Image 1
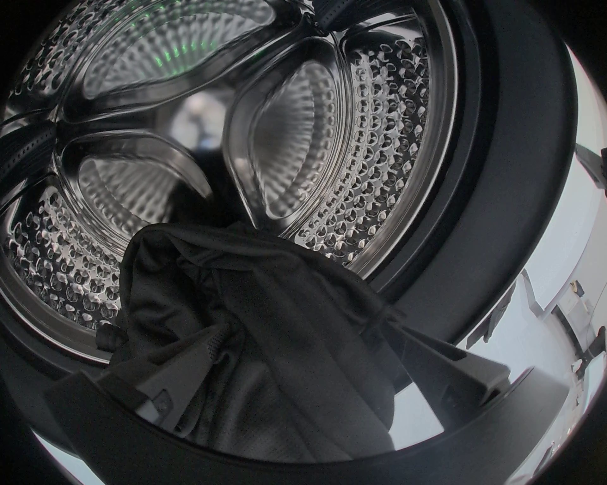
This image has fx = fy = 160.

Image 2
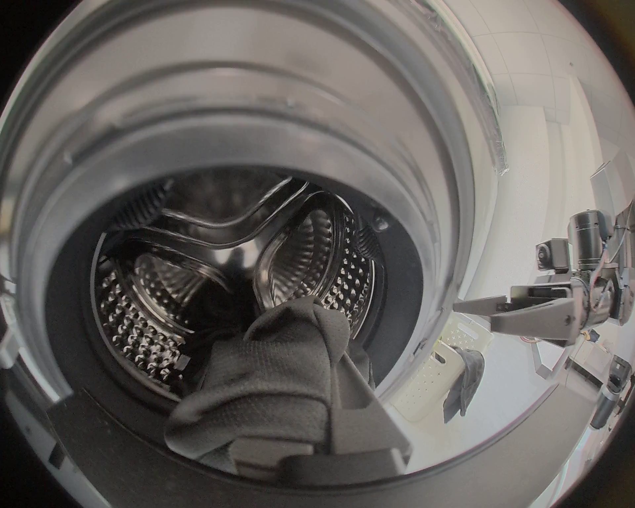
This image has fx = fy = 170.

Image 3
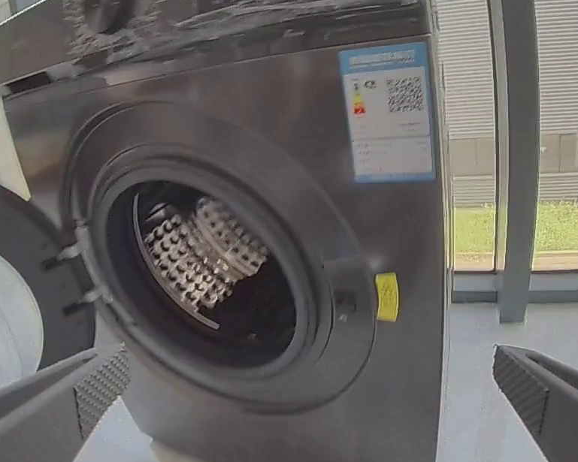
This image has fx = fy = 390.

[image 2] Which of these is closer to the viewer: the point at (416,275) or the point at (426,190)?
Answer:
the point at (426,190)
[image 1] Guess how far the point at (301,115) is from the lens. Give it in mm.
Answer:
about 243 mm
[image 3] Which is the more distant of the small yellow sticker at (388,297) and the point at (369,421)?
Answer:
the point at (369,421)
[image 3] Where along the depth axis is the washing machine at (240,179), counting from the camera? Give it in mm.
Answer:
about 380 mm
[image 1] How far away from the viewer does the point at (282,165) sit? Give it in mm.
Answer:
about 279 mm
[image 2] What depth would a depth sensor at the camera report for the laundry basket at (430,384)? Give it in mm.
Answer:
about 390 mm
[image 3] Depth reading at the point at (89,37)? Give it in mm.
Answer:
about 351 mm
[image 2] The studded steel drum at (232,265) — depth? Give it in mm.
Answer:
about 323 mm
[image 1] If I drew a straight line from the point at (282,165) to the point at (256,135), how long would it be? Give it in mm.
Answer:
about 76 mm
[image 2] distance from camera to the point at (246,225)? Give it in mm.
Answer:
about 311 mm
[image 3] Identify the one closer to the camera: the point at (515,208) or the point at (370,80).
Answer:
the point at (370,80)
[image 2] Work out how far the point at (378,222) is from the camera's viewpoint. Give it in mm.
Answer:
about 93 mm
